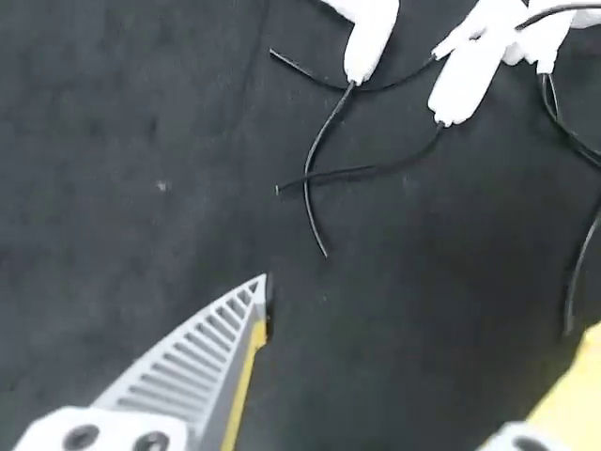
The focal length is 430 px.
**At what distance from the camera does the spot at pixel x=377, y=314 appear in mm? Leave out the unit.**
287

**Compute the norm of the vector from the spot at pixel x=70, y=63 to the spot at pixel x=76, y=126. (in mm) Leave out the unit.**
44

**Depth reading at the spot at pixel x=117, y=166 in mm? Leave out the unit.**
285

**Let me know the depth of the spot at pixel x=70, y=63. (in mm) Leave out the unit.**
289

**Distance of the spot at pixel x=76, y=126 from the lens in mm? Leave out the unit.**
285

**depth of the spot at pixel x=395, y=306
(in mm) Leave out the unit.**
288

